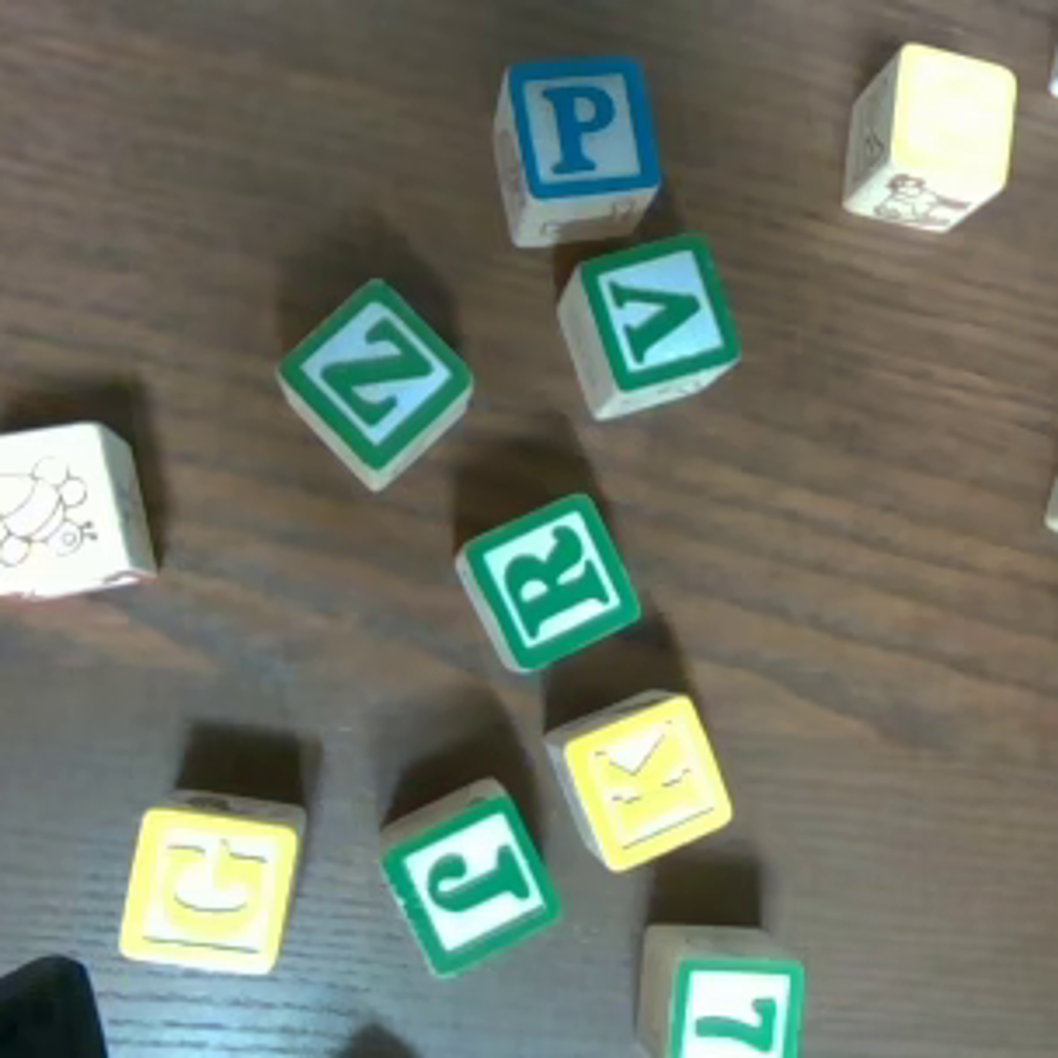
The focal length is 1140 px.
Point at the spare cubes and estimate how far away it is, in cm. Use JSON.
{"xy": [544, 582], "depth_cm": 24.0}
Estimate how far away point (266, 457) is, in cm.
25.7
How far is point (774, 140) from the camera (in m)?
0.28
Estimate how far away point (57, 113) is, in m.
0.25
